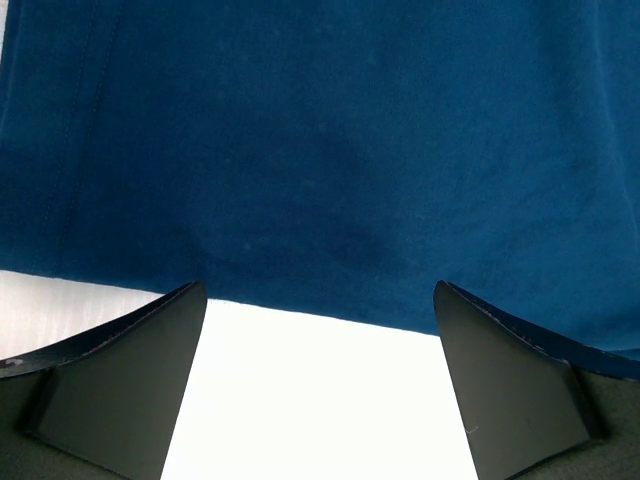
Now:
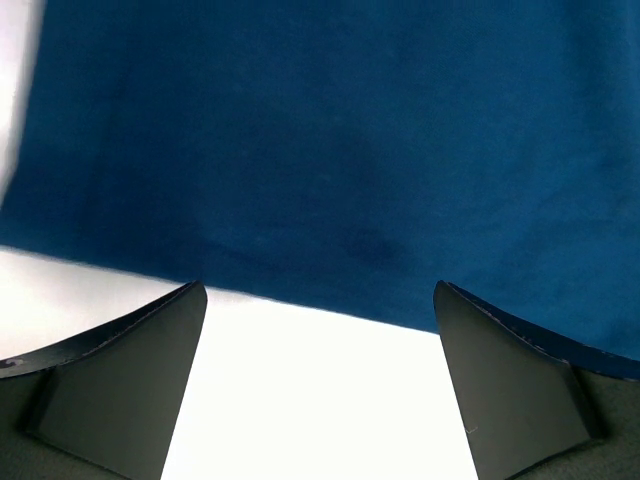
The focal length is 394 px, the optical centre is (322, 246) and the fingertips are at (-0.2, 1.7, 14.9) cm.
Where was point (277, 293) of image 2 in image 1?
[265, 299]
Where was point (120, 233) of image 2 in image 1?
[105, 245]
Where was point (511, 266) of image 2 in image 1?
[490, 265]
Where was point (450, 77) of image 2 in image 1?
[430, 84]
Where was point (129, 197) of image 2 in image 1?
[114, 208]
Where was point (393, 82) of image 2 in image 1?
[376, 89]
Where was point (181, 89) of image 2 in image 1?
[164, 98]
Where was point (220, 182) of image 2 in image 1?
[206, 191]
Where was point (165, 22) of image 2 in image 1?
[145, 29]
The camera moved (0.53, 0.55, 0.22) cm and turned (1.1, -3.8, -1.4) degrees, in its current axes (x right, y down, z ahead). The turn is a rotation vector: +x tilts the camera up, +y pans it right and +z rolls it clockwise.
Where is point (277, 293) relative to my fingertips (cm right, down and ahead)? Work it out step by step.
In image 1: (265, 299)
Lens distortion: small
Corrected for the turn = (265, 299) rotated by (-1.1, 3.8, 1.4) degrees = (290, 305)
Parallax in x = 290 − 277 = 13 px
Pixels from centre = 290 − 322 = -32 px
Depth = (focal length × move right − pixels from centre × move ahead) / parallax = (394 × 0.53 − (-32) × 0.22) / 13 = (208.82 − (-7.04)) / 13 = 215.86 / 13 = 16.6 cm
Right of the camera = (x − centre x) × depth / focal length = (277 − 322) × 16.6 / 394 = -1.9 cm
Down from the camera = (y − centre y) × depth / focal length = (293 − 246) × 16.6 / 394 = 2.0 cm
Offset = (right, down, depth) − fingertips = (-1.9, 2.0, 16.6) − (-0.2, 1.7, 14.9) = (-1.7, 0.3, 1.7) cm
Between the fingers? maybe
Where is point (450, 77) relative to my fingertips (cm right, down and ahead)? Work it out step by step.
In image 1: (430, 84)
Lens distortion: small
Corrected for the turn = (430, 84) rotated by (-1.1, 3.8, 1.4) degrees = (462, 93)
Parallax in y = 93 − 77 = 16 px
Pixels from centre = 93 − 246 = -153 px
Depth = (focal length × move down − pixels from centre × move ahead) / parallax = (394 × 0.55 − (-153) × 0.22) / 16 = (216.7 − (-33.66)) / 16 = 250.36 / 16 = 15.6 cm
Right of the camera = (x − centre x) × depth / focal length = (450 − 322) × 15.6 / 394 = 5.1 cm
Down from the camera = (y − centre y) × depth / focal length = (77 − 246) × 15.6 / 394 = -6.7 cm
Offset = (right, down, depth) − fingertips = (5.1, -6.7, 15.6) − (-0.2, 1.7, 14.9) = (5.3, -8.4, 0.7) cm
Between the fingers? no
